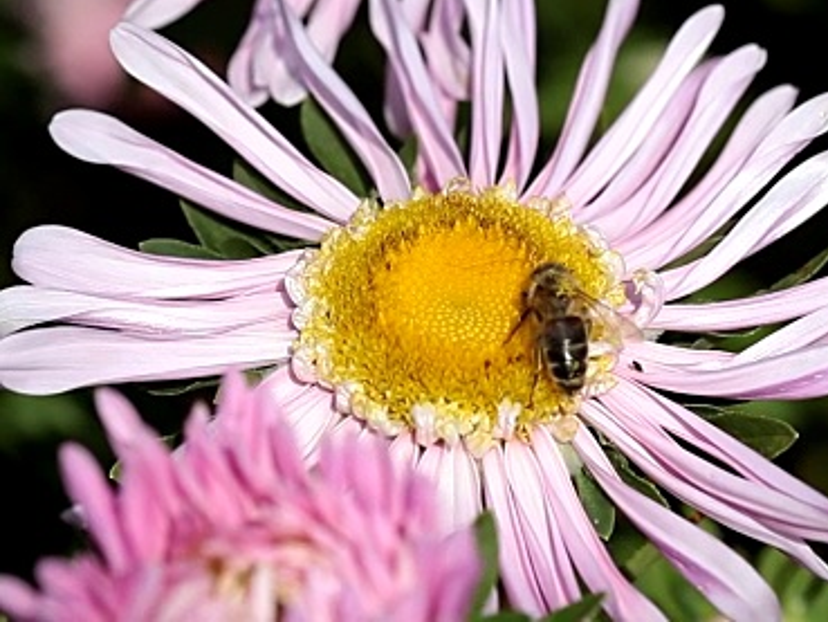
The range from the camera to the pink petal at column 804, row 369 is 32cm.
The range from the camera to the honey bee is 33cm.
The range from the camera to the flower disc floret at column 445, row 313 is 33cm.
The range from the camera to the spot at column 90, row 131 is 33cm.
